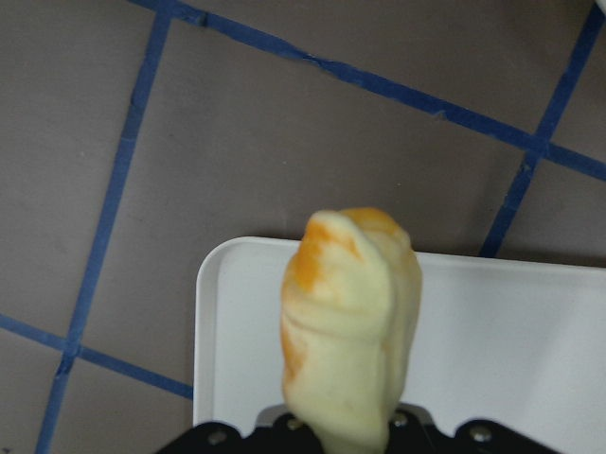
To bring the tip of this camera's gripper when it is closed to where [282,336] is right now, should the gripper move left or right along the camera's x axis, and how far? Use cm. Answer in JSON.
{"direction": "left", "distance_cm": 2.0}

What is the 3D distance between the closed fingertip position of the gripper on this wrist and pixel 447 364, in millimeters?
152

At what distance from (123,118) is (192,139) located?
4.5 cm

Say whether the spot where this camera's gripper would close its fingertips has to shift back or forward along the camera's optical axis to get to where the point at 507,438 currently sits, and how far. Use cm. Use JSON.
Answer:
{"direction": "back", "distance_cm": 5.8}

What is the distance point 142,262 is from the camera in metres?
0.291

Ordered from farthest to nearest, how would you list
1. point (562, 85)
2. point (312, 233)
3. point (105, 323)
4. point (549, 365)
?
point (105, 323)
point (549, 365)
point (562, 85)
point (312, 233)

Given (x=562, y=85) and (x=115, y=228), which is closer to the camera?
(x=562, y=85)

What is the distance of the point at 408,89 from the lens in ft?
0.853

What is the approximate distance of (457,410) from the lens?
290 mm

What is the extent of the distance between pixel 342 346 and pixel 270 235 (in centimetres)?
14.4

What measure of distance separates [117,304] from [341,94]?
0.201 m

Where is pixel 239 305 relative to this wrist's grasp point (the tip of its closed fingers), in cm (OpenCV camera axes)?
(-5.5, -0.6, 12.9)

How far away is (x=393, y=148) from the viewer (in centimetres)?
26.7

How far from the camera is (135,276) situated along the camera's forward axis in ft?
0.963

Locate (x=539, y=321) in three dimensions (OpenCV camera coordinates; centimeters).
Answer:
(14.6, 5.9, 27.3)

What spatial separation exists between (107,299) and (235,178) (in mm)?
122

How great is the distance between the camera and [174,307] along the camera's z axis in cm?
29.6

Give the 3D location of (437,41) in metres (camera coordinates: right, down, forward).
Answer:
(0.077, -0.108, 0.254)

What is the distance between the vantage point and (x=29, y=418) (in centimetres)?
31.9

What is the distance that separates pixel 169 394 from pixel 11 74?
23.4 centimetres

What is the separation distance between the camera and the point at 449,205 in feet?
0.889

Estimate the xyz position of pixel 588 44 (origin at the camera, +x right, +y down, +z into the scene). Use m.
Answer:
(0.161, -0.104, 0.249)

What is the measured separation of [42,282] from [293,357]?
22.7cm

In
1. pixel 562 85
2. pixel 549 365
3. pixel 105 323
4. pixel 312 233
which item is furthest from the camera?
pixel 105 323

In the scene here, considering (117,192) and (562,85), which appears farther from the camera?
(117,192)

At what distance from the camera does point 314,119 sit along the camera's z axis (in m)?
0.267

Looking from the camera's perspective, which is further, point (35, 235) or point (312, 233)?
point (35, 235)
